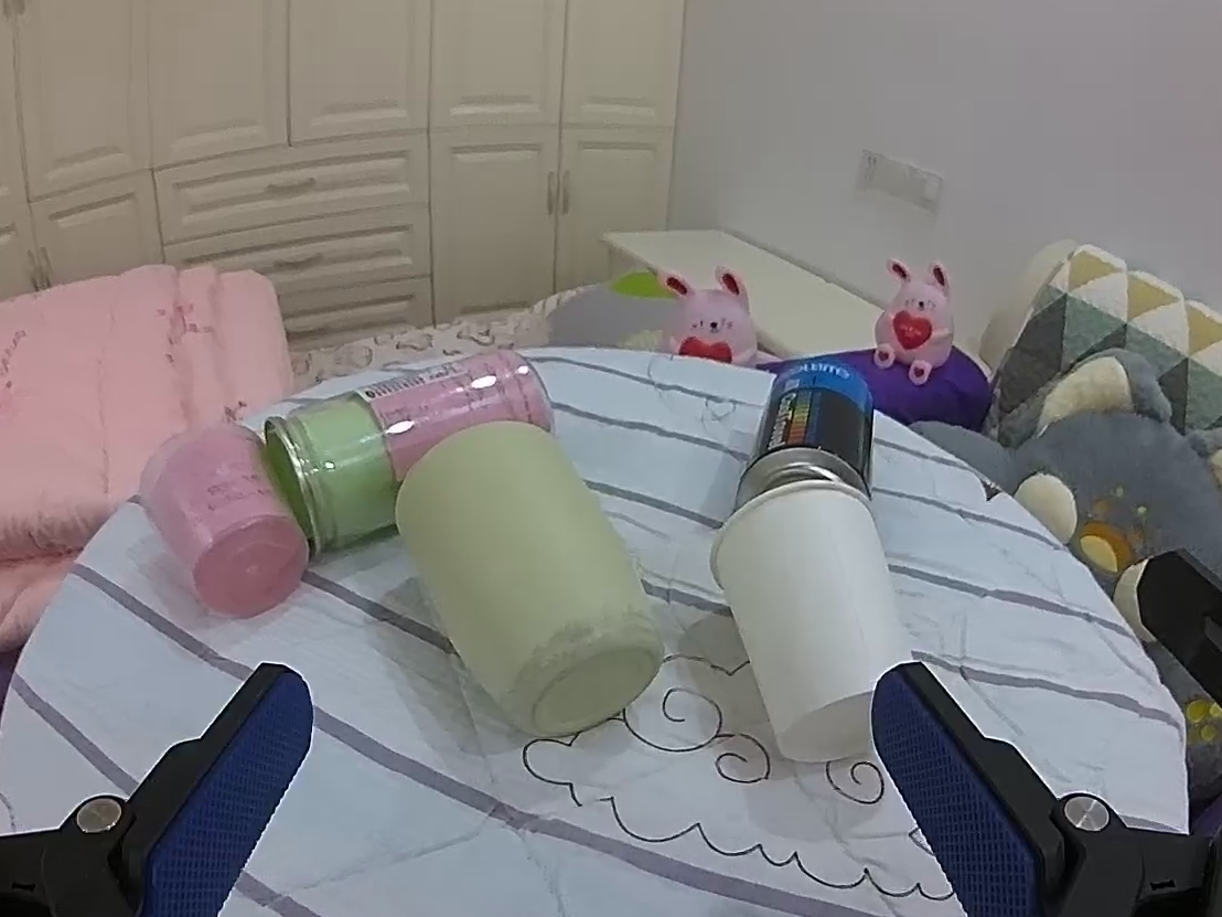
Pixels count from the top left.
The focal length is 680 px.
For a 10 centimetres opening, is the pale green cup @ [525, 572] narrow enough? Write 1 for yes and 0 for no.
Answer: 1
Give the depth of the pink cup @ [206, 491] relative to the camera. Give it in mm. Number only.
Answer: 252
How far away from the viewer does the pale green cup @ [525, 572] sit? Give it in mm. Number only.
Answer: 222
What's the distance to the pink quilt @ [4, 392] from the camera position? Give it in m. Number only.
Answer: 0.729
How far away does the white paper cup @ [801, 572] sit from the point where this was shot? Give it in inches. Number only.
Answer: 9.0
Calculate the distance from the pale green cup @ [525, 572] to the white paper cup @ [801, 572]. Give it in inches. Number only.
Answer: 3.8
